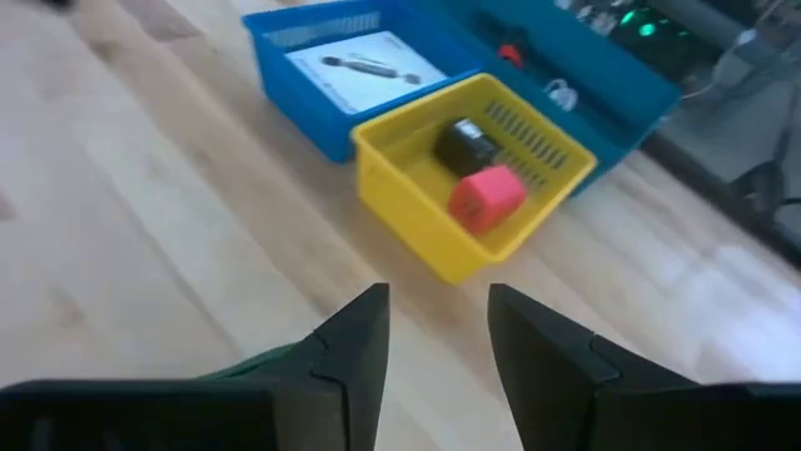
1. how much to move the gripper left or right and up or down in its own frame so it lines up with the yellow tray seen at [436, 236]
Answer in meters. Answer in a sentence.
To center the yellow tray seen at [436, 236] on the tool axis, the gripper moves 0.009 m to the right and 0.032 m down.
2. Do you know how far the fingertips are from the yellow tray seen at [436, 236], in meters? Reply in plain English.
Straight-line range from the fingertips to the yellow tray seen at [436, 236]: 0.129 m.
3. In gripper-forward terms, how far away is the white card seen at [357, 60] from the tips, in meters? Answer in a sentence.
The white card seen at [357, 60] lies ahead of the gripper tips, along the gripper axis, by 0.251 m.
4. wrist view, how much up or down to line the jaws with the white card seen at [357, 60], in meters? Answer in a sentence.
On the wrist cam picture, the white card seen at [357, 60] is away from where the fingers aim, vertically, by 0.067 m up.
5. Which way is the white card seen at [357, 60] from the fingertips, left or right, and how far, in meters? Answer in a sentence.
Seen from the wrist camera, the white card seen at [357, 60] is offset from the fingertips by 0.046 m to the left.
